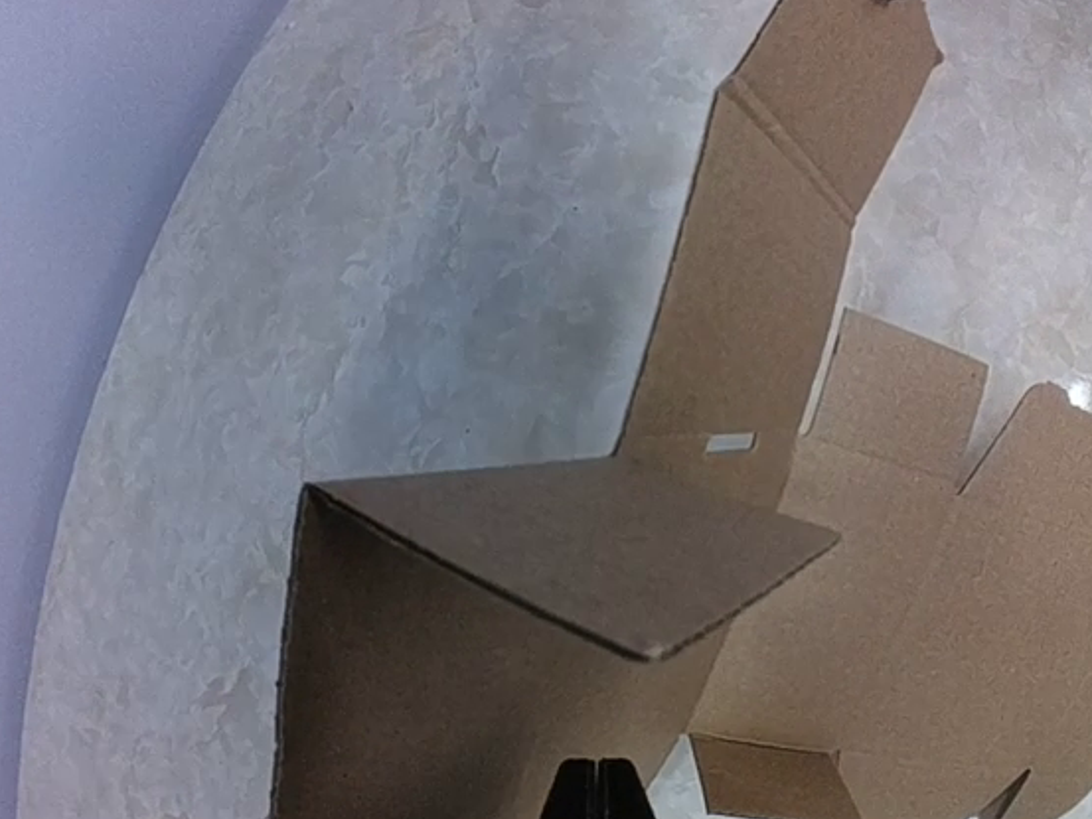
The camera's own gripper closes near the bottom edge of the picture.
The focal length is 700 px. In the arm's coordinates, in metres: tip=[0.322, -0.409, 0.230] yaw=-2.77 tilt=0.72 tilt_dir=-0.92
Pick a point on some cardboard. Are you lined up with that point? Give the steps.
Cardboard: at (970, 656)
Where the gripper would land if lowered vertically: (674, 697)
Gap right in the image ≈ 0.103 m
Gap up in the image ≈ -0.002 m
Image right, in the arm's axes = (cos(yaw), sin(yaw)) = (cos(-2.77), sin(-2.77)) = (-0.932, -0.363)
Image up, in the arm's axes = (-sin(yaw), cos(yaw)) = (0.363, -0.932)
Move = gap right × image right + gap up × image up = 0.103 × (-0.932, -0.363) + (-0.002) × (0.363, -0.932) = (-0.097, -0.036) m
Goal = tip + move = (0.322, -0.409) + (-0.097, -0.036) = (0.225, -0.445) m
Length of the move = √((-0.097)² + (-0.036)²) = 0.103 m
Lined up (within 0.02 m)? 0.103 ≥ 0.02, so no
